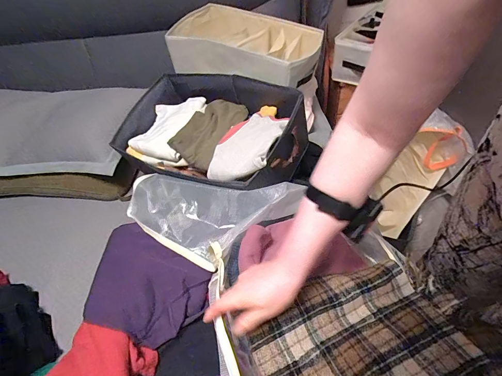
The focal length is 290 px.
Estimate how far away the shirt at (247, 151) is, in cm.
69.1
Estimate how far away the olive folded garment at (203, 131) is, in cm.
80.4
